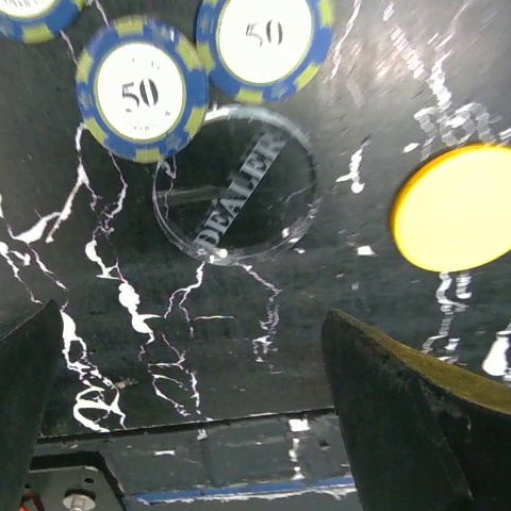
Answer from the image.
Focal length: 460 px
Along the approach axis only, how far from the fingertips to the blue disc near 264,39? 5.3 cm ahead.
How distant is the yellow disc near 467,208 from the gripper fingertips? About 10.7 cm straight-line.
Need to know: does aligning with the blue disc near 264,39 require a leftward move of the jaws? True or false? False
